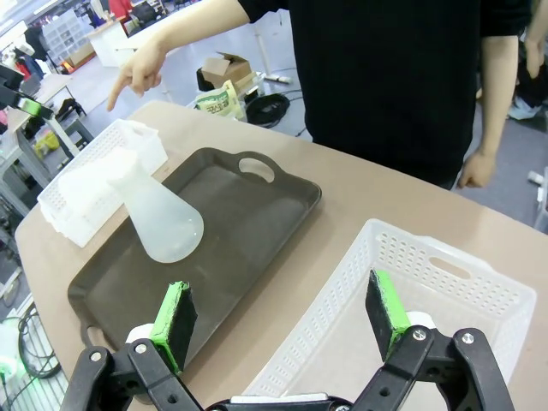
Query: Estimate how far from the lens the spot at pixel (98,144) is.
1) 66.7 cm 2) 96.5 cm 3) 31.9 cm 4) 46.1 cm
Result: 1) 66.7 cm
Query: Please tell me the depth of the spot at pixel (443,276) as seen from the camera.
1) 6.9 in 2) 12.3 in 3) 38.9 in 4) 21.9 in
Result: 2) 12.3 in
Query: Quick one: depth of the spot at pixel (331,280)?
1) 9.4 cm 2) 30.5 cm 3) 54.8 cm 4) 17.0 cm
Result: 2) 30.5 cm
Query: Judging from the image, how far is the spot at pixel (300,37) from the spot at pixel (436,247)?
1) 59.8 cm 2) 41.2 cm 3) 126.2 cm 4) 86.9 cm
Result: 2) 41.2 cm
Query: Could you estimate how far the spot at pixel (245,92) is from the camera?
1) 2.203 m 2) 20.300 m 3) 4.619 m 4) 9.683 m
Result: 1) 2.203 m
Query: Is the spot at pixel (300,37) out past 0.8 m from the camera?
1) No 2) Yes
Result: 1) No
